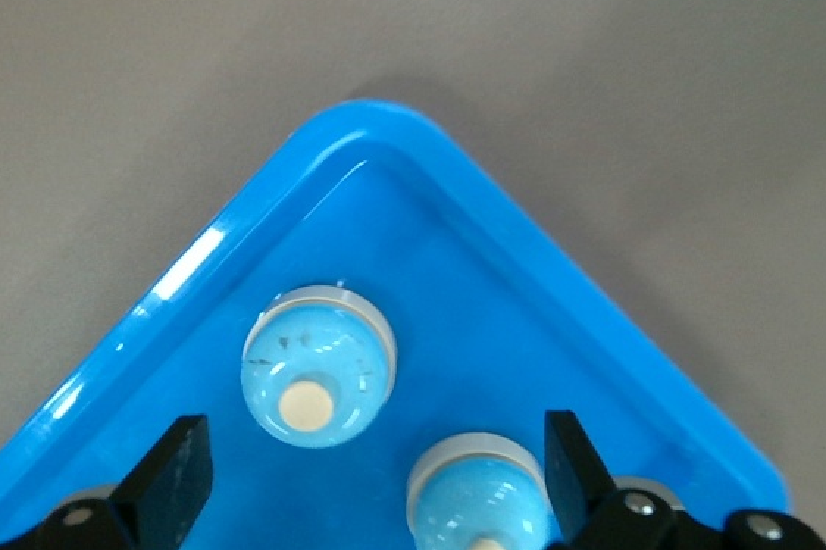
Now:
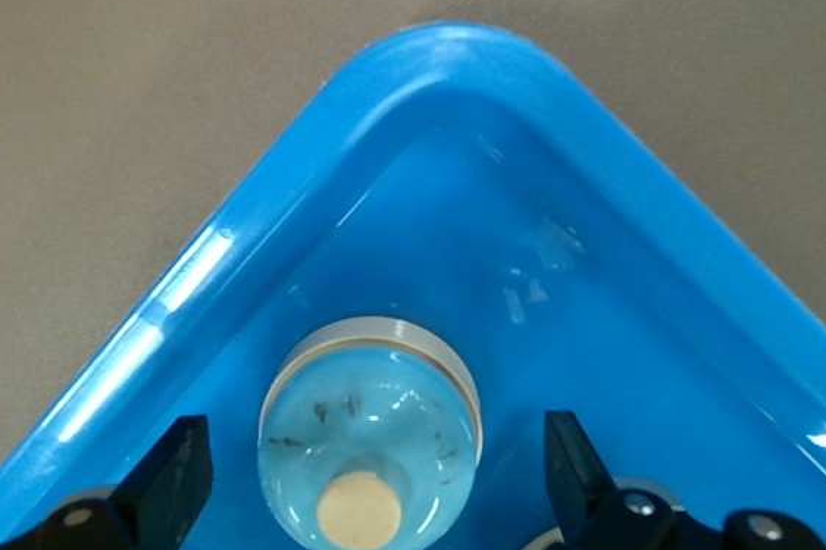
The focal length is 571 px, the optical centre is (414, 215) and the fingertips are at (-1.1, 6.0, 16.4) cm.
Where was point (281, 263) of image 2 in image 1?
[262, 247]
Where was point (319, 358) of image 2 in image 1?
[285, 310]
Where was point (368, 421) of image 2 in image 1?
[314, 351]
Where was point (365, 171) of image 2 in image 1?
[319, 187]
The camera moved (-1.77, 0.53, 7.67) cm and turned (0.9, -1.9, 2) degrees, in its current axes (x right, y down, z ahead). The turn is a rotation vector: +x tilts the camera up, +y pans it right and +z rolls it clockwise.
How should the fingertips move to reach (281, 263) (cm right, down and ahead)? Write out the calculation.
In image 1: (262, 247)
Lens distortion: small
With the camera's turn undone = (262, 247) rotated by (-0.9, 1.9, -2) degrees = (283, 261)
Shift in x = 283 - 281 = 2 px, too small to triangulate
Depth ≈ 15.6 cm
Right of the camera = (x - centre x) × depth / focal length = (281 - 414) × 15.6 / 571 = -3.6 cm
Down from the camera = (y - centre y) × depth / focal length = (263 - 215) × 15.6 / 571 = 1.3 cm
Offset = (right, down, depth) - fingertips = (-3.6, 1.3, 15.6) - (-1.1, 6.0, 16.4) = (-2.5, -4.7, -0.8) cm
Between the fingers? no
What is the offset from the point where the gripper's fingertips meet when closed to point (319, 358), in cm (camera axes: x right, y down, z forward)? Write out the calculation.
In image 1: (285, 310)
Lens distortion: small
With the camera's turn undone = (285, 310) rotated by (-0.9, 1.9, -2) degrees = (308, 323)
Shift in y = 323 - 358 = -35 px
Pixels from centre = 323 - 215 = 108 px
Depth = (focal length × move down - pixels from centre × move ahead) / shift = (571 × 0.53 - 108 × 7.67) / (-35) = (302.63 - 828.36) / (-35) = -525.73 / (-35) = 15.0 cm
Right of the camera = (x - centre x) × depth / focal length = (319 - 414) × 15.0 / 571 = -2.5 cm
Down from the camera = (y - centre y) × depth / focal length = (358 - 215) × 15.0 / 571 = 3.8 cm
Offset = (right, down, depth) - fingertips = (-2.5, 3.8, 15.0) - (-1.1, 6.0, 16.4) = (-1.4, -2.2, -1.4) cm
Between the fingers? no
